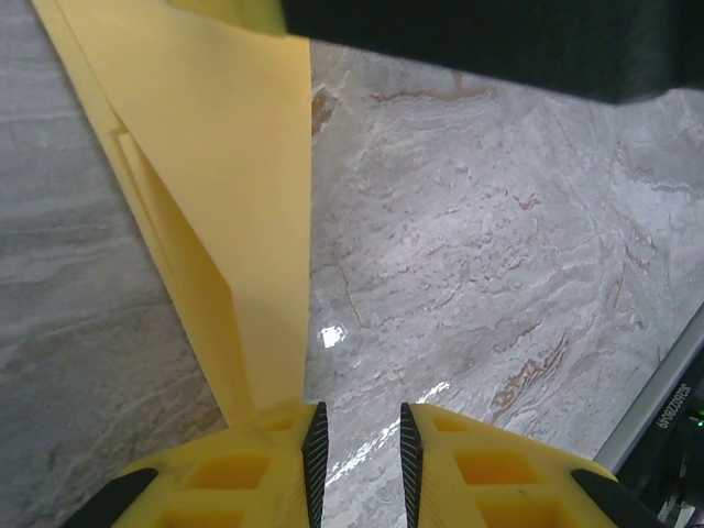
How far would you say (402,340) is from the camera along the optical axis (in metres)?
0.120

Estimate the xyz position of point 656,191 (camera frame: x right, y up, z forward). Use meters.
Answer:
(0.151, 0.037, 0.215)

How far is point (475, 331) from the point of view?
14.0 cm

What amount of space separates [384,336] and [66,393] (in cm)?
7.1

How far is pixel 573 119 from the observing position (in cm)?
15.8

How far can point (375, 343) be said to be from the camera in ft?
0.374

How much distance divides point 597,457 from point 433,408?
0.189 meters

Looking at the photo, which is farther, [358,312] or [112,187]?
[358,312]

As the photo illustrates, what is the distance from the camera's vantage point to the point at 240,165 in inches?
3.25

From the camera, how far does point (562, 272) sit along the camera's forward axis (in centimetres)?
16.8

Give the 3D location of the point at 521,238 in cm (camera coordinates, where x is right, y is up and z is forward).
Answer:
(5.7, 0.9, 14.8)

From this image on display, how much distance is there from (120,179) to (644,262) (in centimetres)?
23.8

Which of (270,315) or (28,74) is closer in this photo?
(28,74)

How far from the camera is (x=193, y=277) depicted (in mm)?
81

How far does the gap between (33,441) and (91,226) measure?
37mm

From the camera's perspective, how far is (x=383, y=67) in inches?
4.04

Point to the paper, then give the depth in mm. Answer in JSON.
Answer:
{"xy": [232, 165], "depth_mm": 82}

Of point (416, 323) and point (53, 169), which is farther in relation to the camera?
point (416, 323)
